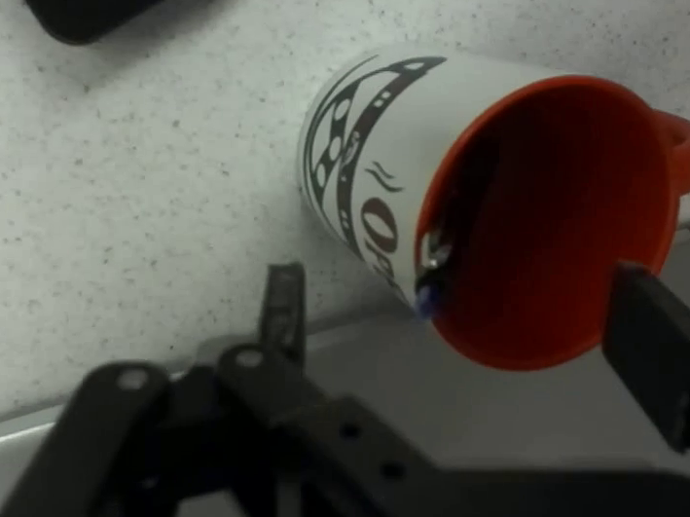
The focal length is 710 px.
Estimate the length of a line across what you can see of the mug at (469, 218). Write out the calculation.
Physical size ≈ 6.8 cm
Endpoints: (423, 310), (546, 68)
Size in the image = √((546 - 423)² + (310 - 68)²) = 271 px
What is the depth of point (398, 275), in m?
0.187
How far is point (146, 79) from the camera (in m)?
0.235
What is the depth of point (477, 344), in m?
0.194
